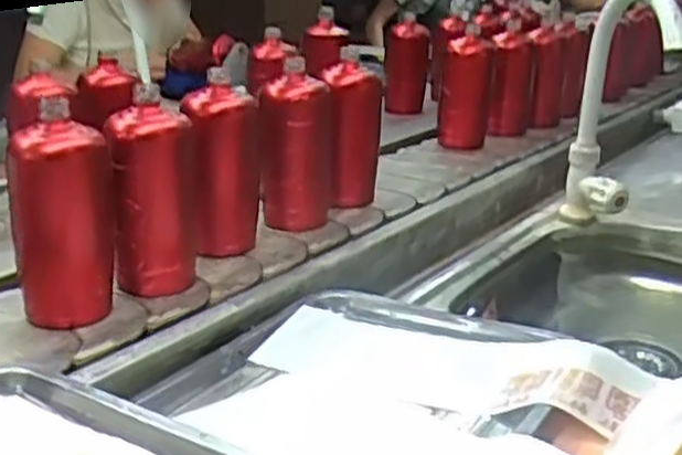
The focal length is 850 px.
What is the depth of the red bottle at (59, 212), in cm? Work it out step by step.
Edge pixels: (54, 96), (70, 329)
Actual size ≈ 20.3 cm
Size in pixels = sqrt((70 - 54)^2 + (329 - 96)^2) = 234 px
Distance from the camera = focal length * actual size / size in pixels = 850 * 20.3 / 234 = 73.7 cm
